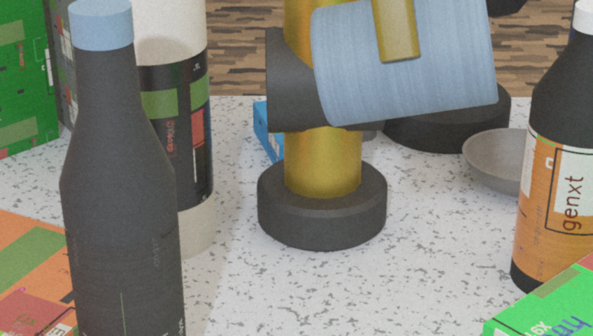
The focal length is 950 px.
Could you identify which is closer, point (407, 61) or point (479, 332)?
point (407, 61)

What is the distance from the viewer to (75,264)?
0.497 meters

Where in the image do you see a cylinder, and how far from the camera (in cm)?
[405,82], 28.8 cm

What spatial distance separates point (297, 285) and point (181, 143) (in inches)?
4.90

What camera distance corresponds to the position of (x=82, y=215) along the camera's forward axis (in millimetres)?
475

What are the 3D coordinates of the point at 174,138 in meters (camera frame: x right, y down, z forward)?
(-0.081, -0.019, 0.631)

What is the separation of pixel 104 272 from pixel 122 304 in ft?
0.068

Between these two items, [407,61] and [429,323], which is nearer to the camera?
[407,61]

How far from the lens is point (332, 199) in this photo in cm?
68.2

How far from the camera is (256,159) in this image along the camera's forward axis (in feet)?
2.672

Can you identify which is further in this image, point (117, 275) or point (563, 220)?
point (563, 220)

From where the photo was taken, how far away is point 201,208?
0.670 meters

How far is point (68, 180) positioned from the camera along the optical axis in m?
0.477

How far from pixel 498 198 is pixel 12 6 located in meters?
0.422

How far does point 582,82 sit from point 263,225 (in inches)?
9.99

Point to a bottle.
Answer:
(118,189)

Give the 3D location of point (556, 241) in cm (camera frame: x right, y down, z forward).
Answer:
(16.6, 4.7, 60.8)

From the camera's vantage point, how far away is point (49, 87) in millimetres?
825

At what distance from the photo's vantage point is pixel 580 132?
0.570 metres
